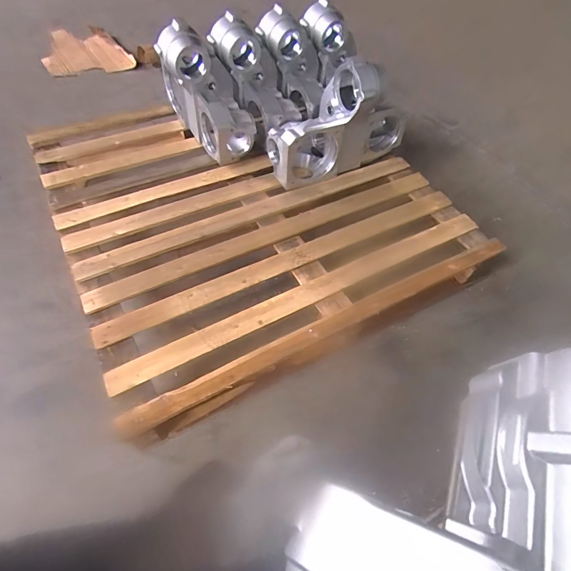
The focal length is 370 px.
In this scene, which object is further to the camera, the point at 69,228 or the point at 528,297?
the point at 528,297

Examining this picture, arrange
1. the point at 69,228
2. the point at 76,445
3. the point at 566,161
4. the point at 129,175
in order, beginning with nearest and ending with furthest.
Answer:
the point at 76,445, the point at 69,228, the point at 129,175, the point at 566,161

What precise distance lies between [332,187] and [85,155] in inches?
32.99

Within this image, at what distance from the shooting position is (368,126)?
1129 mm

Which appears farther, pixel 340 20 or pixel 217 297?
pixel 340 20

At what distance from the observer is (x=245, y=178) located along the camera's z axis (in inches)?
47.29

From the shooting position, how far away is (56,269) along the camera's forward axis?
110.2 centimetres

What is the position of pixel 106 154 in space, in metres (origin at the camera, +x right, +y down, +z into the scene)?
(-0.615, -0.450, 1.269)

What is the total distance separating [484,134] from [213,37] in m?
1.18

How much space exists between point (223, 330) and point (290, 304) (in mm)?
177

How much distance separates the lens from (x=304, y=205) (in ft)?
3.72

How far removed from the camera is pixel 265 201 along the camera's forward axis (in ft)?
3.78

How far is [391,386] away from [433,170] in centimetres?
92.5

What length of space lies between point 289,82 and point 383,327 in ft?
2.79

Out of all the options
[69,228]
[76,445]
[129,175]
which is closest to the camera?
[76,445]

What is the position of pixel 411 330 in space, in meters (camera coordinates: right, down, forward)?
(0.365, 0.129, 1.069)

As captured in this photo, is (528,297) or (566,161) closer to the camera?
(528,297)

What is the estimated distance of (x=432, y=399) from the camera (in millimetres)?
965

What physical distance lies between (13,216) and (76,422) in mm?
800

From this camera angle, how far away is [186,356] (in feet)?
2.77

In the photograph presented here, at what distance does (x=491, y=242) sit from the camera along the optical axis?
3.514 feet

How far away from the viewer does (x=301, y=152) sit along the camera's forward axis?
1.17 m

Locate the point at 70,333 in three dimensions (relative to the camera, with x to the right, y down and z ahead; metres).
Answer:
(-0.590, 0.132, 1.009)
